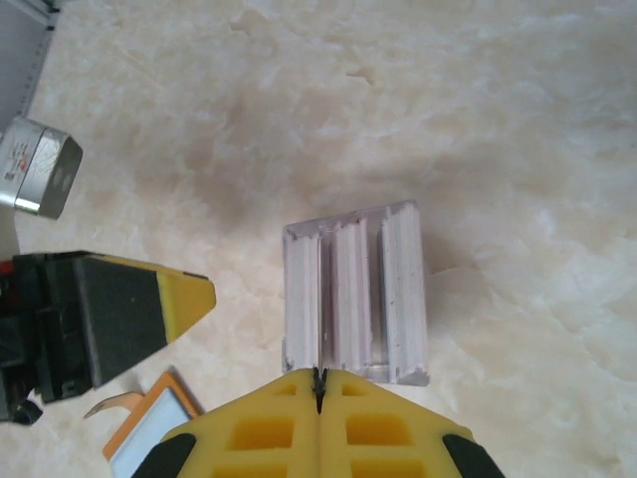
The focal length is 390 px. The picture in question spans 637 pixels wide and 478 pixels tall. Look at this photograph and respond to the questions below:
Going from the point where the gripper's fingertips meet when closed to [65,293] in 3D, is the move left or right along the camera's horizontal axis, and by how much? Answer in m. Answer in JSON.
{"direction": "left", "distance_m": 0.113}

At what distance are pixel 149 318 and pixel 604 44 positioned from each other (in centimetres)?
31.9

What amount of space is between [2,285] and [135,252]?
0.255m

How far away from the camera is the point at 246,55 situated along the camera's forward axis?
38.9 centimetres

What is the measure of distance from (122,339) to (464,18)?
12.49 inches

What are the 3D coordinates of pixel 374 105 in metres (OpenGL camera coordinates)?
(0.045, 0.112, -0.317)

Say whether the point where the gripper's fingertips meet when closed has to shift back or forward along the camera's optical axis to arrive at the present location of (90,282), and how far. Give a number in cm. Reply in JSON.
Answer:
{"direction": "forward", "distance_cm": 8.0}

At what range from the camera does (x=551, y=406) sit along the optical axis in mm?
231

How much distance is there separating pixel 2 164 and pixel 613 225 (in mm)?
325

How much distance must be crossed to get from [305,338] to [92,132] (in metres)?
0.409

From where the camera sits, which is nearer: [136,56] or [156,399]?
[156,399]

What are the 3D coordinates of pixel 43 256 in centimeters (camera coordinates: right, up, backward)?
(-12.6, -0.6, -17.7)

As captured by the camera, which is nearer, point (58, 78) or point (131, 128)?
point (131, 128)

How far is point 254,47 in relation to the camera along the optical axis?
38.6 cm

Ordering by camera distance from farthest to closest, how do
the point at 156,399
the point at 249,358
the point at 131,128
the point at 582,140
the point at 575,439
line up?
the point at 131,128 → the point at 156,399 → the point at 249,358 → the point at 582,140 → the point at 575,439

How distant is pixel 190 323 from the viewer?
19.7cm

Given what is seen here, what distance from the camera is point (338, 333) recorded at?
230mm

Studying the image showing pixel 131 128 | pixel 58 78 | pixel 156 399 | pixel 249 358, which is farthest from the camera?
pixel 58 78

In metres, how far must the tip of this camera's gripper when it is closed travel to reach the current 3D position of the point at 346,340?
0.136

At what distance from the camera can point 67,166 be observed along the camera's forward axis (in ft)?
0.638

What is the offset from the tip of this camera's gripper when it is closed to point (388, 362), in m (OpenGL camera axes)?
(0.036, -0.027, -0.110)

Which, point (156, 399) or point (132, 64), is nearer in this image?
point (156, 399)

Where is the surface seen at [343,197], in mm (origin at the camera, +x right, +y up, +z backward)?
(20, 37, -315)

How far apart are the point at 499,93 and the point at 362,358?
0.207 metres

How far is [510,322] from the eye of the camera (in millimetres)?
248

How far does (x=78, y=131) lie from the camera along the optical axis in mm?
494

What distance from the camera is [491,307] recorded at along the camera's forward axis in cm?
25.5
